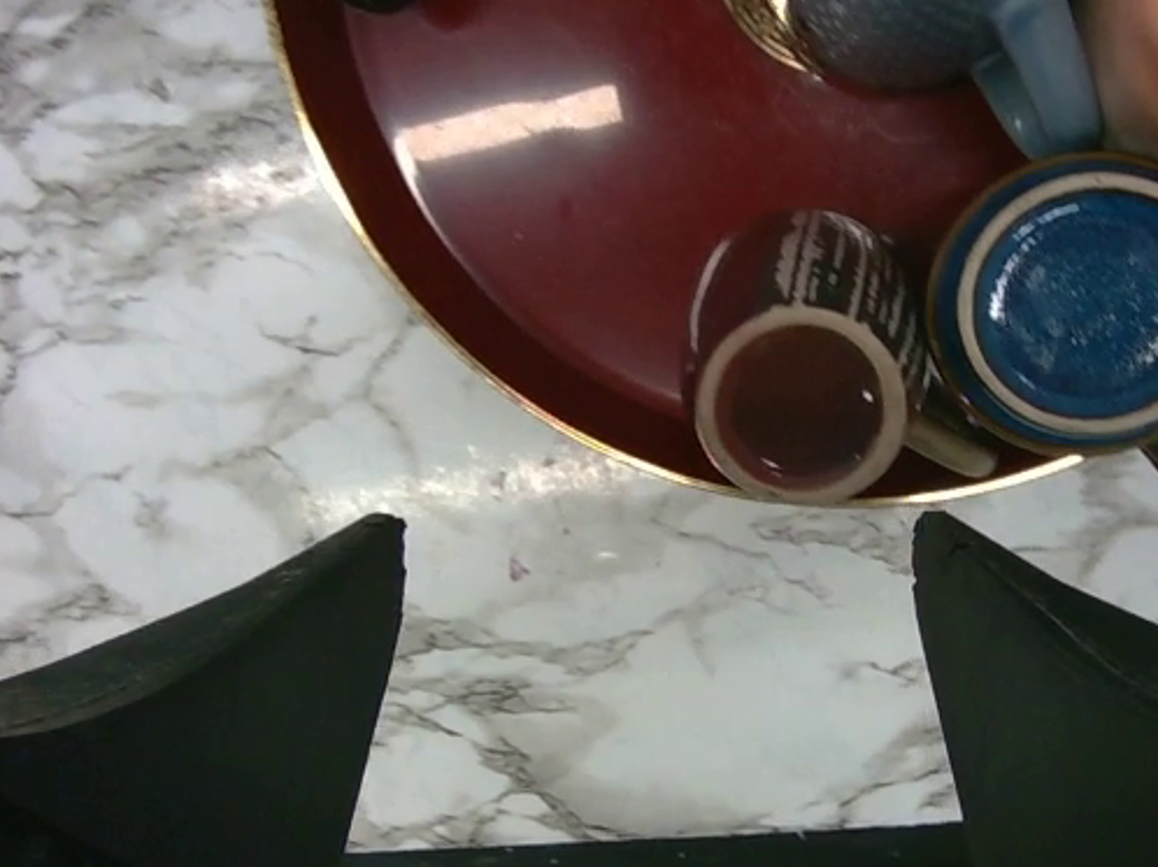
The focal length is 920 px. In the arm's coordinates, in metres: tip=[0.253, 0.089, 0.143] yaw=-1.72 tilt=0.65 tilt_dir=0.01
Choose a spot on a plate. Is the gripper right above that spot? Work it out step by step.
Plate: at (538, 142)
Spot straight below the gripper: (688, 460)
Error right in the picture ≈ -0.052 m
Error up in the picture ≈ 0.070 m
Picture right, in the arm's axes = (cos(yaw), sin(yaw)) = (cos(-1.72), sin(-1.72)) = (-0.149, -0.989)
Picture up, in the arm's axes = (-sin(yaw), cos(yaw)) = (0.989, -0.149)
Move = error right × picture right + error up × picture up = -0.052 × (-0.149, -0.989) + 0.070 × (0.989, -0.149) = (0.077, 0.041) m
Goal = tip + move = (0.253, 0.089) + (0.077, 0.041) = (0.330, 0.130) m
Length of the move = √(0.077² + 0.041²) = 0.087 m
Lined up (within 0.02 m)? 0.087 ≥ 0.02, so no
